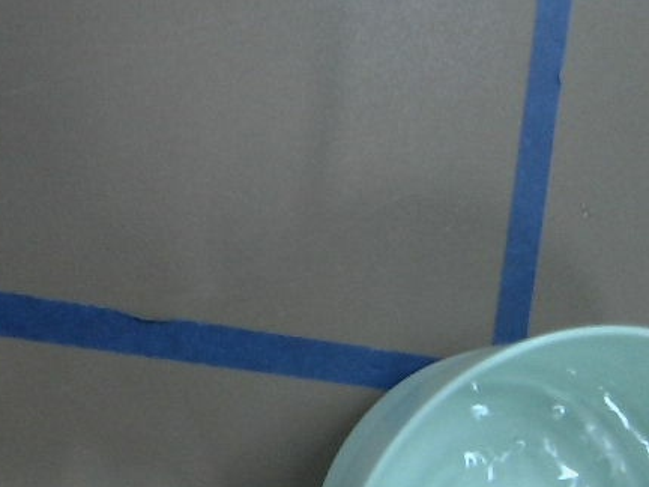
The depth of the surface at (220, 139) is seventeen centimetres.
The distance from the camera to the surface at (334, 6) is seventeen centimetres.
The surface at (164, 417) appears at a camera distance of sixteen centimetres.
